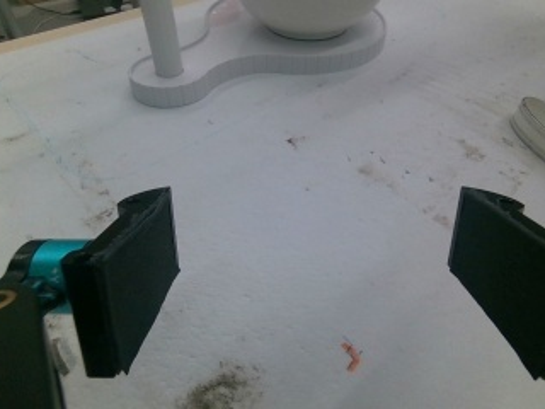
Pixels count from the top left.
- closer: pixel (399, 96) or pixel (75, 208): pixel (75, 208)
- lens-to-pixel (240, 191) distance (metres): 0.210
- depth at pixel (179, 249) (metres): 0.183
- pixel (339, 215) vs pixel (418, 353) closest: pixel (418, 353)
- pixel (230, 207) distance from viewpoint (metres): 0.202
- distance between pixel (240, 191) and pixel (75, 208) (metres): 0.089
